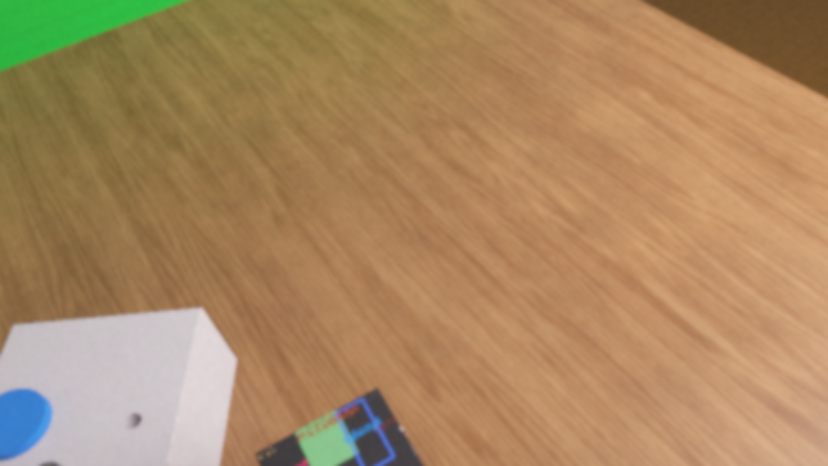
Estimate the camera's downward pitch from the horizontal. 48°.
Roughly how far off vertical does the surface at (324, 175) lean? 90°.
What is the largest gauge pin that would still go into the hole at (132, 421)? 1.2 cm.
